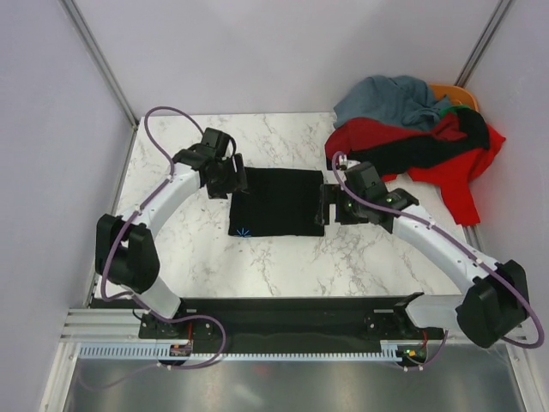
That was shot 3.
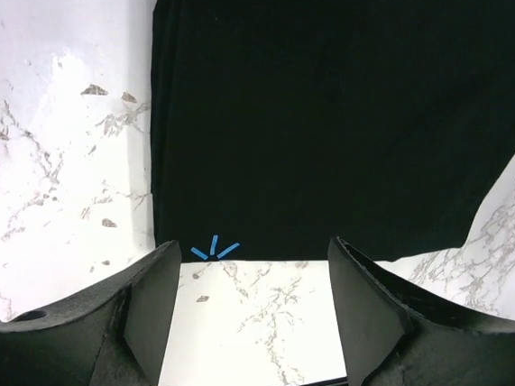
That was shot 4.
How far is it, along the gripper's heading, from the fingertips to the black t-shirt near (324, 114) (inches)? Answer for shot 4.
Approximately 5.2 inches.
